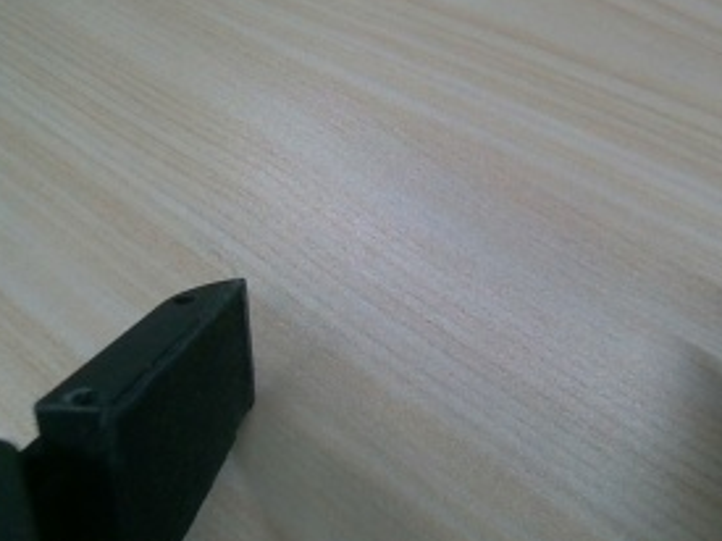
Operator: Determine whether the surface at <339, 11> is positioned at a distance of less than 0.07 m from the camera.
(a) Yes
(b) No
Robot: (b)
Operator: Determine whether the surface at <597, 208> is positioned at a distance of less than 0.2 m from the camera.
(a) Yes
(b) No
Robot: (a)
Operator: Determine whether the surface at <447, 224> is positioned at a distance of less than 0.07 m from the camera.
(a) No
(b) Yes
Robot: (a)
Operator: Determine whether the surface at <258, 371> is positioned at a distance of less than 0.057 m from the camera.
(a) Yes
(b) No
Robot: (b)
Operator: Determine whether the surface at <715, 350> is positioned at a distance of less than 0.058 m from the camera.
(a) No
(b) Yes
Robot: (a)
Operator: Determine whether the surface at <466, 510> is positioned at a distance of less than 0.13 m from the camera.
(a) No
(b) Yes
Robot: (b)
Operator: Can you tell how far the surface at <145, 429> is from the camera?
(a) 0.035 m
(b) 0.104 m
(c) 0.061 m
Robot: (c)
